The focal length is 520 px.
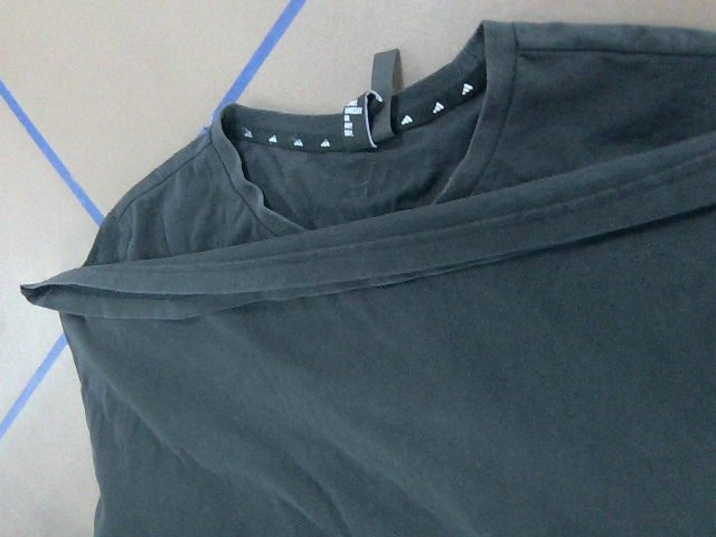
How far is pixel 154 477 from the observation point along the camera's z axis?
16.06 inches

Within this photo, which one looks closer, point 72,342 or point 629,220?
point 629,220

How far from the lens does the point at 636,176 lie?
261 mm

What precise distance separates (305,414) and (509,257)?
0.553 ft

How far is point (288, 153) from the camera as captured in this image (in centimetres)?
34.4

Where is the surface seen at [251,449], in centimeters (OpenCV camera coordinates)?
(-7.7, 13.0, 36.8)

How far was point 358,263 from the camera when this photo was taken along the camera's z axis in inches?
12.73

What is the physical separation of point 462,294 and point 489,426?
77mm

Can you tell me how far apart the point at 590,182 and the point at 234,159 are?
0.230 meters

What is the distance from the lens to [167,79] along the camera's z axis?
1.270 feet

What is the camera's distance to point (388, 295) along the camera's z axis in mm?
319

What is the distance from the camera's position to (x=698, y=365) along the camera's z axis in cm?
25.9

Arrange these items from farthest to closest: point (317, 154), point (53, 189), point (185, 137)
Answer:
point (53, 189)
point (185, 137)
point (317, 154)

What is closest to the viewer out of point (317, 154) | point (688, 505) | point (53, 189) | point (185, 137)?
point (688, 505)

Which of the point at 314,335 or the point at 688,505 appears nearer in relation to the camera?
the point at 688,505

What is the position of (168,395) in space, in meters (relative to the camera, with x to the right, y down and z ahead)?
(-0.146, 0.098, 0.396)

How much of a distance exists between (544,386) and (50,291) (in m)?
0.395

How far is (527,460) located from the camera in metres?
0.291

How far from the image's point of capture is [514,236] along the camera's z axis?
0.287m

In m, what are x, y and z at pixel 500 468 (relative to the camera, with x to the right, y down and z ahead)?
(0.081, 0.115, 0.295)

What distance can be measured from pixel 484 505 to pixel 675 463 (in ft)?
0.338

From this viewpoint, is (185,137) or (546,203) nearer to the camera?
(546,203)

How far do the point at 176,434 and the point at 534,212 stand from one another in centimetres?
30.5
